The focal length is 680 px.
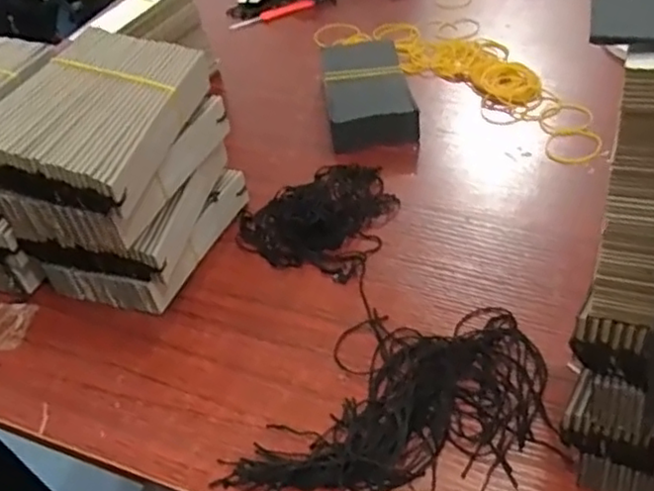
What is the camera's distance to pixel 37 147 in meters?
0.41

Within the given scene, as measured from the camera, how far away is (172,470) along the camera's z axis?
1.322 feet

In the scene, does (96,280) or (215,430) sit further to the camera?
(96,280)

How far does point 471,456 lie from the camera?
0.38 metres

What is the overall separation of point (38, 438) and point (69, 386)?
3.9 cm

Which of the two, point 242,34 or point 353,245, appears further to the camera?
point 242,34

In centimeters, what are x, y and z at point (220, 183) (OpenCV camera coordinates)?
(-8.2, -4.8, 52.9)

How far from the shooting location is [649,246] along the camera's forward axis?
23.3 cm

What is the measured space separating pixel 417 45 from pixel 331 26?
0.12 meters

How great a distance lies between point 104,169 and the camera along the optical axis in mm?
401

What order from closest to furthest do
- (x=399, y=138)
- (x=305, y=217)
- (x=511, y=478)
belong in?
(x=511, y=478), (x=305, y=217), (x=399, y=138)

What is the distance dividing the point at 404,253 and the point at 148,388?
0.661 feet

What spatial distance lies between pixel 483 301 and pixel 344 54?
30.3 cm

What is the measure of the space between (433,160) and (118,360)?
0.30m

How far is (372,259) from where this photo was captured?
19.68 inches

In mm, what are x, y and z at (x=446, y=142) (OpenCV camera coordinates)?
(106, -92, 592)

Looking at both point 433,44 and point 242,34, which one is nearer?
point 433,44

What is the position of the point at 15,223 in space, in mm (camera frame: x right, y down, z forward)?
(-208, -15, 467)

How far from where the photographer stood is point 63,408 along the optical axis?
450mm

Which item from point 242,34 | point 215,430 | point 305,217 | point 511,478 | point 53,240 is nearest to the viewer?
point 511,478

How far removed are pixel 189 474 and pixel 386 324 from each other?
0.508ft

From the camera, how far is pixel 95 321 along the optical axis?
49.9 cm

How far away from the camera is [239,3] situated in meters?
0.81
